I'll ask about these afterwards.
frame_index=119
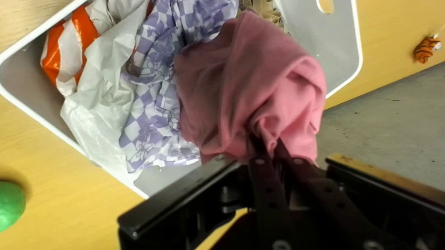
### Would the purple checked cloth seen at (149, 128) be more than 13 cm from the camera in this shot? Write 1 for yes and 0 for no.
1

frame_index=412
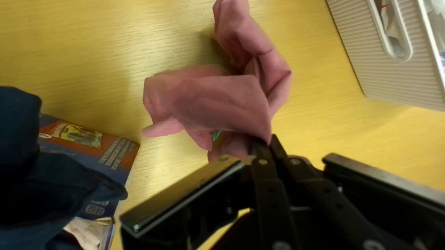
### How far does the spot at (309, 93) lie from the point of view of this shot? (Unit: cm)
44.2 cm.

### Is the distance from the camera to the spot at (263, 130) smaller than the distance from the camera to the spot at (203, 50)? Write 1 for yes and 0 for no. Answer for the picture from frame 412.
1

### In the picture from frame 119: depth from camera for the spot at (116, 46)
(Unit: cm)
24.7 cm.

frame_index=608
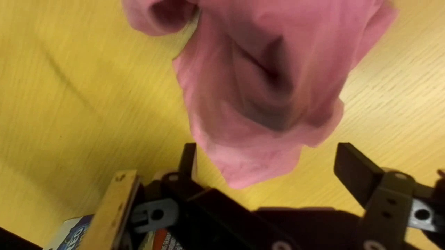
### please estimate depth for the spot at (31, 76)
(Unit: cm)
25.7 cm.

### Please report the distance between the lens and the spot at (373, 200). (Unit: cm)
9.2 cm.

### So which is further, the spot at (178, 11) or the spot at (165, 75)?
The spot at (165, 75).

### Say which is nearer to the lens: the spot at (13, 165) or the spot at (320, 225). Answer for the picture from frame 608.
The spot at (320, 225).

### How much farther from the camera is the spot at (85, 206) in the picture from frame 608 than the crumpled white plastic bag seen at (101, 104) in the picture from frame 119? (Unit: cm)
9.7 cm.

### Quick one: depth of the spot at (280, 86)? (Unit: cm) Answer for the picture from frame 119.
15.5 cm.

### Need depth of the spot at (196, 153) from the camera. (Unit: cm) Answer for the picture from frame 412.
42.6 cm.

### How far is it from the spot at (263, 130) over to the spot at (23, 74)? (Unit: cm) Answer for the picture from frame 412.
37.3 cm.

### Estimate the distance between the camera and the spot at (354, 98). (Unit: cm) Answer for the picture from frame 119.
63.0 cm.

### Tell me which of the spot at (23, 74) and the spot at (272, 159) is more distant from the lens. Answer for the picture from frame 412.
The spot at (23, 74).

